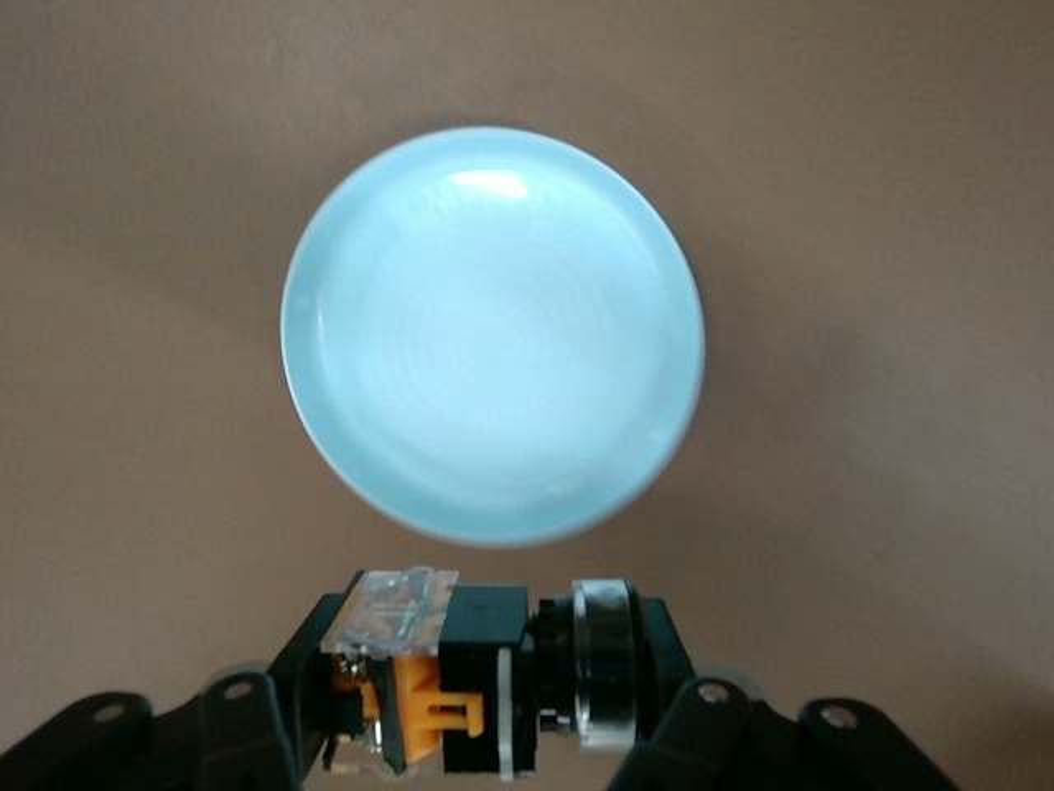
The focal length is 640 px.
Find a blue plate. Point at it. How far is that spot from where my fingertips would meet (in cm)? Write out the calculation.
Where the fingertips would meet: at (492, 644), depth ≈ 16.4 cm
Blue plate: at (491, 313), depth ≈ 28.9 cm
Ahead = object depth − fingertip depth = 28.9 − 16.4 = 12.5 cm
Right of the fingertips ≈ -0.8 cm
Down from the fingertips ≈ -10.2 cm
Distance = √(ahead² + right² + down²) = √(12.5² + (-0.8)² + (-10.2)²) = 16.2 cm
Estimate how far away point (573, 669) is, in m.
0.128
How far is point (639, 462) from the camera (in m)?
0.295
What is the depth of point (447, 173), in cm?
27.0
